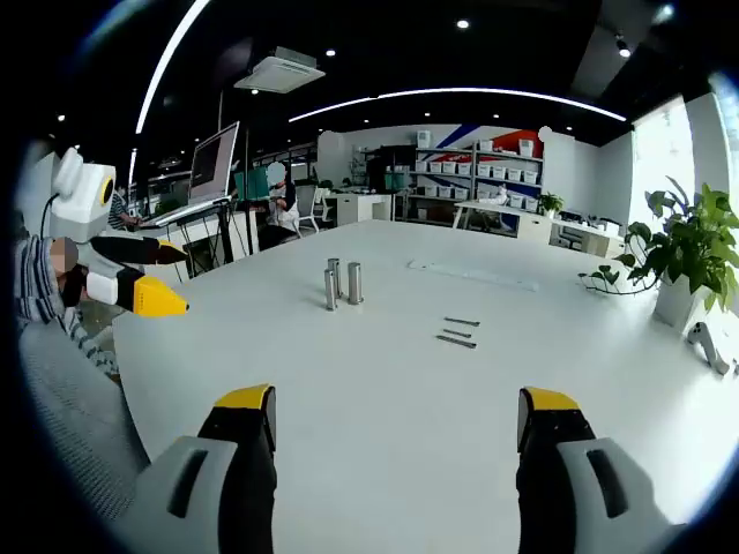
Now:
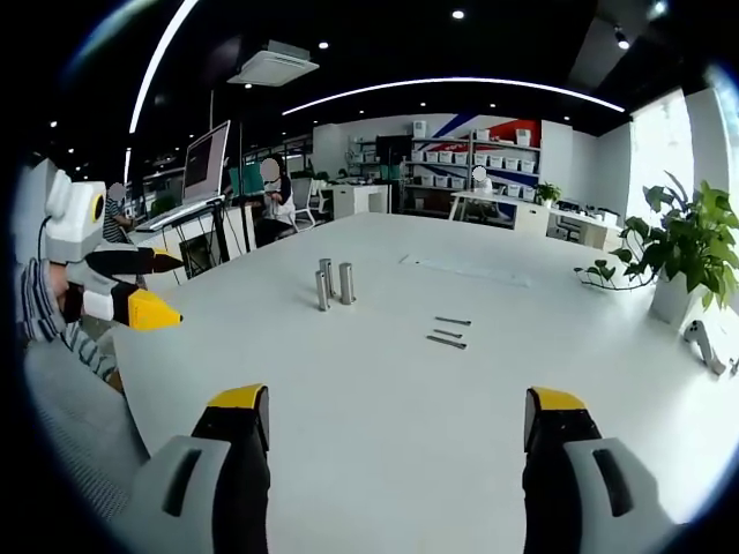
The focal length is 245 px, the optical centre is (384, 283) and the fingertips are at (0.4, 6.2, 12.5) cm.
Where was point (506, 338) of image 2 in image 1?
[513, 339]
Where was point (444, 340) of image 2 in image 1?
[454, 339]
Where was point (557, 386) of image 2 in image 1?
[552, 387]
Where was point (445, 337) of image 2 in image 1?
[454, 337]
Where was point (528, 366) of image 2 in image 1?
[533, 368]
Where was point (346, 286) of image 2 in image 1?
[355, 286]
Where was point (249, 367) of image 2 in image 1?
[255, 365]
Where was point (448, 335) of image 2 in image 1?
[457, 334]
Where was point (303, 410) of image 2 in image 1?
[310, 409]
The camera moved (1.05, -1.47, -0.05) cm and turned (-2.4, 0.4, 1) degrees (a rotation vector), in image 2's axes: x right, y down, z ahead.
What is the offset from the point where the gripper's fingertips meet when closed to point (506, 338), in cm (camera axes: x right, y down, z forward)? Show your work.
Match in image 1: (513, 339)
Lens distortion: large, but it mostly cancels out here
Without the rotation = (513, 339) rotated by (2.4, -0.4, -1) degrees = (511, 326)
Disparity in y = 326 - 338 = -12 px
Pixels from centre = 326 - 283 = 43 px
Depth = (focal length · move down - pixels from centre · move ahead) / disparity = (245 · (-1.47) - 43 · (-0.05)) / (-12) = (-360.15 - (-2.15)) / (-12) = -358 / (-12) = 29.8 cm
Right of the camera ≈ 16.6 cm
Down from the camera ≈ 7.6 cm
Offset = (right, down, depth) - fingertips = (16.6, 7.6, 29.8) - (0.4, 6.2, 12.5) = (16.2, 1.4, 17.3) cm
Between the fingers? no
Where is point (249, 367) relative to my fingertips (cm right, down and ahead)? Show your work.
Match in image 1: (255, 365)
Lens distortion: too large to triangulate
Depth by eye ≈ 24.6 cm
Right of the camera ≈ -15.9 cm
Down from the camera ≈ 10.0 cm
Offset = (right, down, depth) - fingertips = (-15.9, 10.0, 24.6) - (0.4, 6.2, 12.5) = (-16.3, 3.8, 12.1) cm
Between the fingers? no
